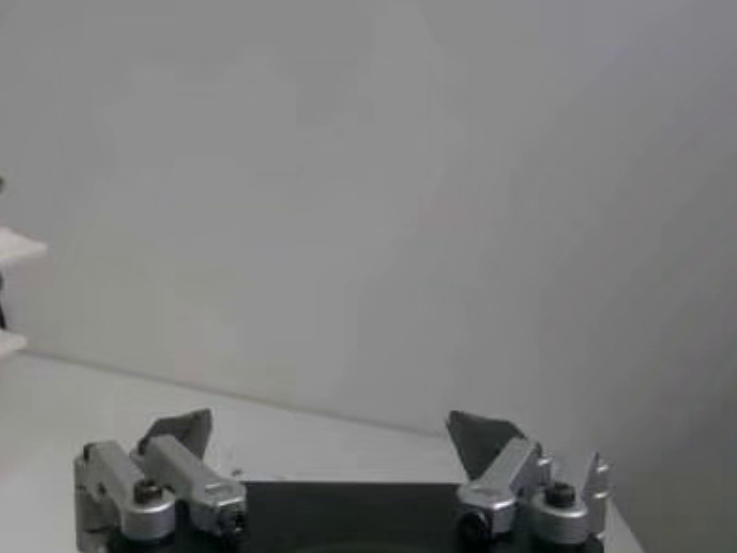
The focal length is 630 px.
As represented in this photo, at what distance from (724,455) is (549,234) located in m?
0.286

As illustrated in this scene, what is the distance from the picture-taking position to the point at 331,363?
665 mm

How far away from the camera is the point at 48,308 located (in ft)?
2.189

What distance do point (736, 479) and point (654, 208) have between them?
29.0cm

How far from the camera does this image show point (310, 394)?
0.672 metres

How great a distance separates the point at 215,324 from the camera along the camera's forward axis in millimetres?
662

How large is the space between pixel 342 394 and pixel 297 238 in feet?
0.566

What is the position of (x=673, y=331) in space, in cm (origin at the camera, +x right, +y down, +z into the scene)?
(29.4, 5.4, 64.3)

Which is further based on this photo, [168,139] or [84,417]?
[168,139]

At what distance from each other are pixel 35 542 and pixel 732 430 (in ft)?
2.087

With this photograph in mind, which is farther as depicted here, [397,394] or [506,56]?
[397,394]

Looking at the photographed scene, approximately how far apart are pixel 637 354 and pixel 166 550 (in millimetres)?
599

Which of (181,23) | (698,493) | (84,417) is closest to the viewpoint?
(84,417)

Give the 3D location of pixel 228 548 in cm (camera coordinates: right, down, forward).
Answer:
(-3.1, 6.1, 13.8)

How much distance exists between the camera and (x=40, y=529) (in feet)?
1.303

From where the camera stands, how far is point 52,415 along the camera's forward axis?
55.4 cm

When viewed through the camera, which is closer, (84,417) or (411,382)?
(84,417)

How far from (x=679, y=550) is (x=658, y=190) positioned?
0.376 m

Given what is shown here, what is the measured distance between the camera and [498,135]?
0.617 metres

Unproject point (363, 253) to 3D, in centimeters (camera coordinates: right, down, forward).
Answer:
(-0.7, -2.3, 64.2)

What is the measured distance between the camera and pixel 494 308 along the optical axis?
2.124 feet

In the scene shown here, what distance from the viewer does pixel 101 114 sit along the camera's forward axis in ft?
2.075

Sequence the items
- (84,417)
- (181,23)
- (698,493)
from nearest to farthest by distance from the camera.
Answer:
(84,417) → (181,23) → (698,493)
